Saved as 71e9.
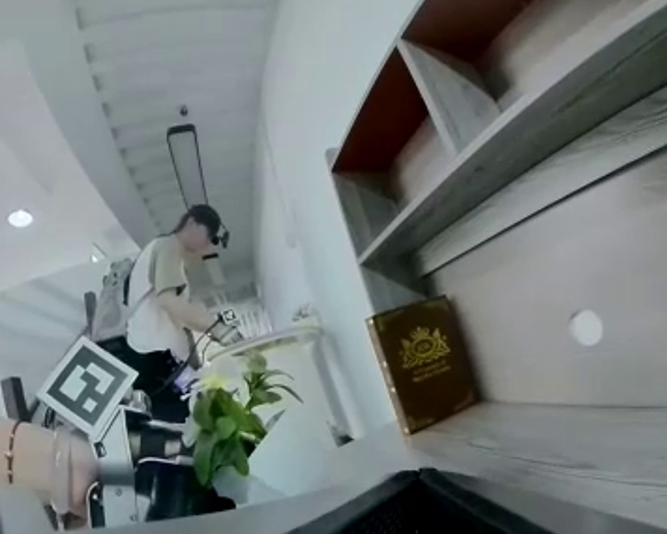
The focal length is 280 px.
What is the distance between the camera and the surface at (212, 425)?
19.2 cm
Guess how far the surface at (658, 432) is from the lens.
12.4 cm
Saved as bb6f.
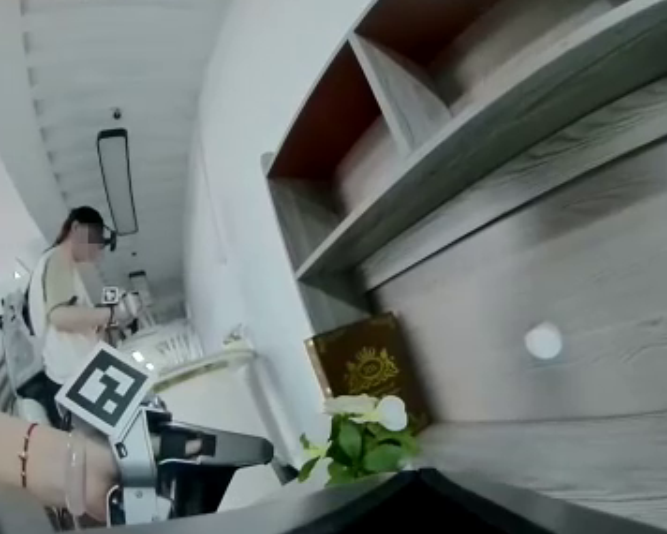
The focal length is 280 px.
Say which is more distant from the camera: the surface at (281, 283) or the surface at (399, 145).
The surface at (281, 283)
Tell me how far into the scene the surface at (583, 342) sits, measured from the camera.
23.2 cm
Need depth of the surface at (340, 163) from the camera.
59.1 cm
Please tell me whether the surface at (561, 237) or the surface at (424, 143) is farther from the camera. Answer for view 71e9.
The surface at (424, 143)
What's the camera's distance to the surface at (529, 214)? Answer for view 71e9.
31.7 cm
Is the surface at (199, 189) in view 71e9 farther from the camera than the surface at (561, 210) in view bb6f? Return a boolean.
True
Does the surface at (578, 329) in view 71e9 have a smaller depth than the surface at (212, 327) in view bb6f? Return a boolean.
True
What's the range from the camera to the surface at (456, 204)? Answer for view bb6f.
35.3 cm
